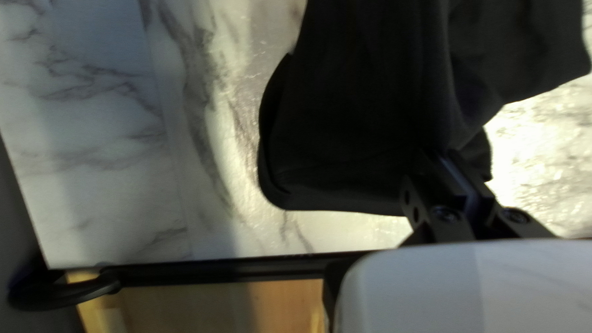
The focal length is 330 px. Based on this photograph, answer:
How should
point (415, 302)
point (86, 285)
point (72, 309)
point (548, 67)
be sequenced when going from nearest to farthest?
1. point (415, 302)
2. point (548, 67)
3. point (86, 285)
4. point (72, 309)

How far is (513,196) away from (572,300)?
0.312 meters

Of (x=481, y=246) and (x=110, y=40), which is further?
(x=110, y=40)

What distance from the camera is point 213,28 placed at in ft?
0.928

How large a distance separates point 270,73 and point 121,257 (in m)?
0.251

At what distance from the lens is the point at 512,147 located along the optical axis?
1.035 ft

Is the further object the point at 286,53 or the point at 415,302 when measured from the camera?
the point at 286,53

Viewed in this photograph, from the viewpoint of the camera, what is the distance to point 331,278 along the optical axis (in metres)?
0.097

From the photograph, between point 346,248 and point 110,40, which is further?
point 346,248

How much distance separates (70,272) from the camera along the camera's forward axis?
0.365 metres

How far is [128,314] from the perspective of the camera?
393mm

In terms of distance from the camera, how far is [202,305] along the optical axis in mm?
388

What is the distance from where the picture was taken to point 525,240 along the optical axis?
80 mm

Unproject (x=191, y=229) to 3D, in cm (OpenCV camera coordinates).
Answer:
(-11.0, 5.7, 34.6)

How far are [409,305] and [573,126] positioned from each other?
344 millimetres

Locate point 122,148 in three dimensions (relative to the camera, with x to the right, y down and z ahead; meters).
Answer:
(-0.167, -0.025, 0.317)

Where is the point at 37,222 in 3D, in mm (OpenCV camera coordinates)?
(-268, 49, 342)

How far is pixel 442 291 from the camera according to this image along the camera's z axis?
0.067 m

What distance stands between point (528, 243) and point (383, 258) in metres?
0.036

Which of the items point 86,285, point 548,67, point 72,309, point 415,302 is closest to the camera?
point 415,302

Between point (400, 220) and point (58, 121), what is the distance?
0.342 m

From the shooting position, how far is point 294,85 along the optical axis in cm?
25.4

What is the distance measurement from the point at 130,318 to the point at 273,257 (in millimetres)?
194
